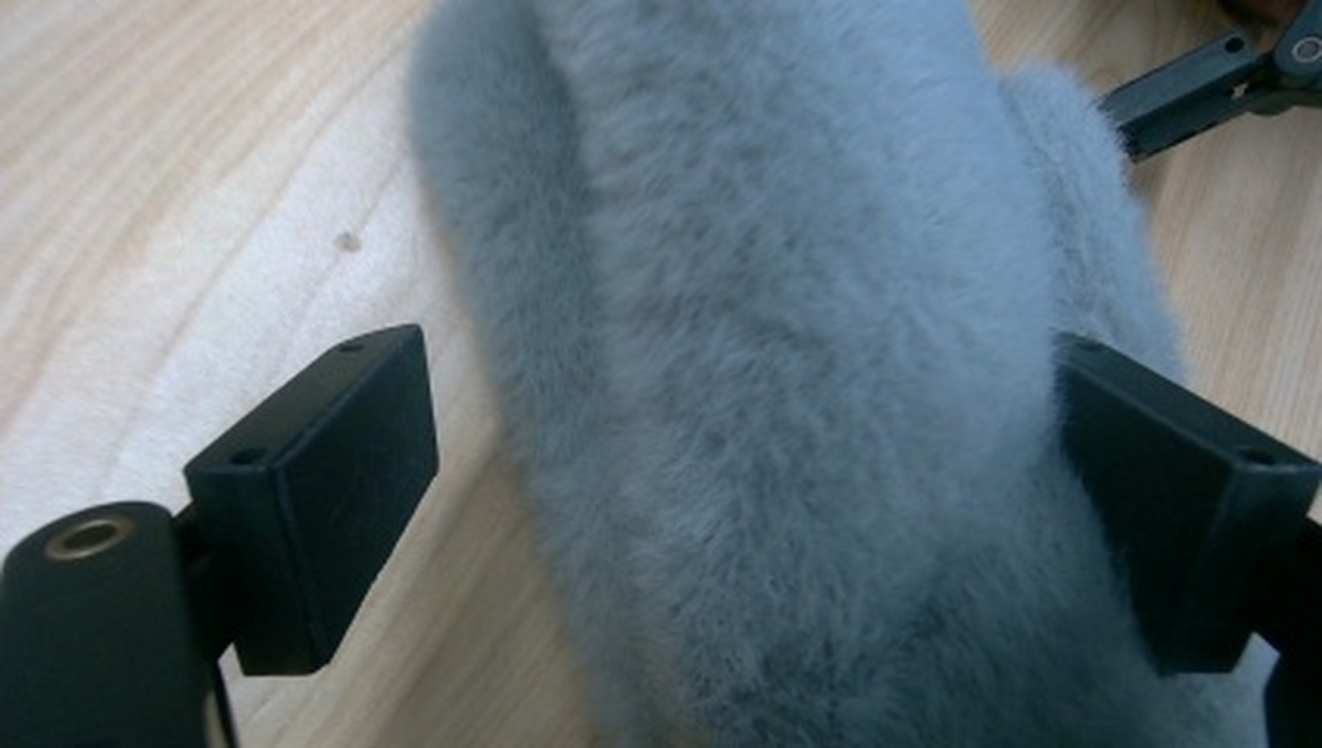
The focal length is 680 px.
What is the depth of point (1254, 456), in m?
0.068
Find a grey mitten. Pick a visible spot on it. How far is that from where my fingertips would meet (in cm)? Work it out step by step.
Where the fingertips would meet: pixel (691, 345), depth ≈ 10.8 cm
Grey mitten: pixel (777, 356), depth ≈ 8.2 cm
Ahead = object depth - fingertip depth = 8.2 - 10.8 = -2.6 cm
Right of the fingertips ≈ 0.9 cm
Down from the fingertips ≈ 0.3 cm
Distance = √(ahead² + right² + down²) = √((-2.6)² + 0.9² + 0.3²) = 2.8 cm
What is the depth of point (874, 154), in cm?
8.4
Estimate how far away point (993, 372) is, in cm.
8.4
